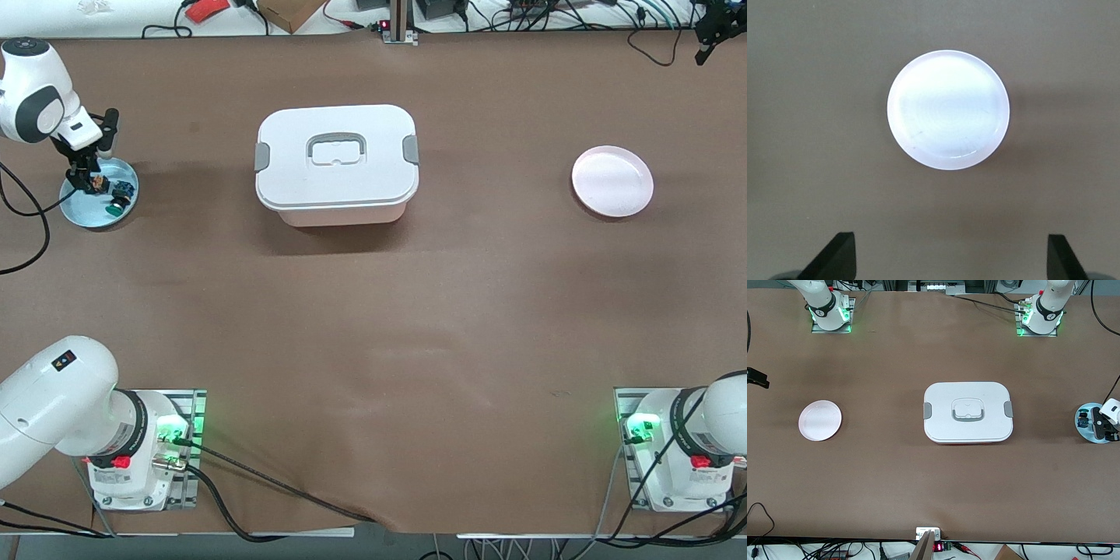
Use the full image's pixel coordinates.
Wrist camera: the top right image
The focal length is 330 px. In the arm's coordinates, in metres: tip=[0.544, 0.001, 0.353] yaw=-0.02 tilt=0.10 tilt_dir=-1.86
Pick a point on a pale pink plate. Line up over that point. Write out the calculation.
Pale pink plate: at (947, 108)
Where the gripper would land: (973, 113)
Error right in the picture: about -0.039 m
Error up in the picture: about 0.008 m
Picture right, in the arm's axes = (cos(yaw), sin(yaw)) = (cos(-0.02), sin(-0.02)) = (1.000, -0.020)
Picture up, in the arm's axes = (-sin(yaw), cos(yaw)) = (0.020, 1.000)
Move = error right * picture right + error up * picture up = -0.039 * (1.000, -0.020) + 0.008 * (0.020, 1.000) = (-0.039, 0.009) m
New position = tip + move = (0.544, 0.001) + (-0.039, 0.009) = (0.505, 0.010) m
Distance to move = sqrt((-0.039)^2 + 0.009^2) = 0.040 m
Lined up before the move (within 0.02 m)? 0.040 >= 0.02, so no
